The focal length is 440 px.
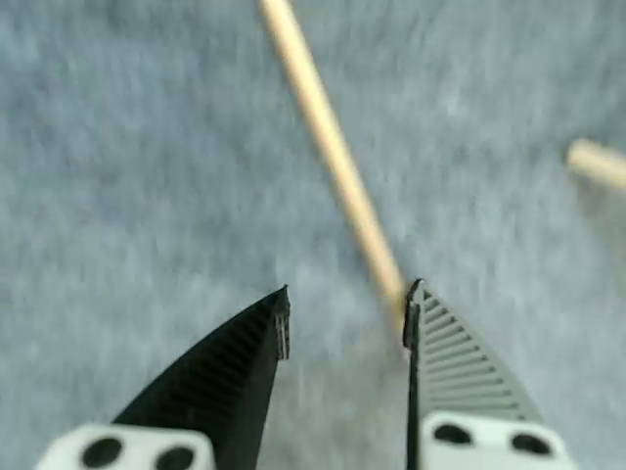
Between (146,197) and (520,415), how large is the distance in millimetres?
84

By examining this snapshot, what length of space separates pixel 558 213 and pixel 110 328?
10.6 centimetres

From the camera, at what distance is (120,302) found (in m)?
0.10

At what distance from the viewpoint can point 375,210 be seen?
0.09 m

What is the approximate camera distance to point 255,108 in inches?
3.31

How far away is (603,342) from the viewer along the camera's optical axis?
0.11 m

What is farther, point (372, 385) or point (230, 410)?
point (372, 385)

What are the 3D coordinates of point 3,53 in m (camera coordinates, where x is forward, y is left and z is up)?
(0.080, 0.056, 0.033)

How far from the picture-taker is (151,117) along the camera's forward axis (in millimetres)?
85

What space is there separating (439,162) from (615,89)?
0.03 metres

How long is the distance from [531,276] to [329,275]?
4.5 centimetres

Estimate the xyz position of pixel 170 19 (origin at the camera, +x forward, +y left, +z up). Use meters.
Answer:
(0.078, 0.025, 0.038)

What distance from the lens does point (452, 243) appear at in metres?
0.10

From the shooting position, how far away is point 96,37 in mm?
79

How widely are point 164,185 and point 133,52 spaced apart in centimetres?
2.5

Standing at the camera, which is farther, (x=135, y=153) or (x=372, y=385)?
(x=372, y=385)

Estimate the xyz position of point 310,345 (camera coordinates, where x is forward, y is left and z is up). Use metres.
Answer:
(0.109, 0.001, -0.027)

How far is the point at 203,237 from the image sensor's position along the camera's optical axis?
0.315 feet

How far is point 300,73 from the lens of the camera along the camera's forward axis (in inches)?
3.21

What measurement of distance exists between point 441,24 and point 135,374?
0.10 m
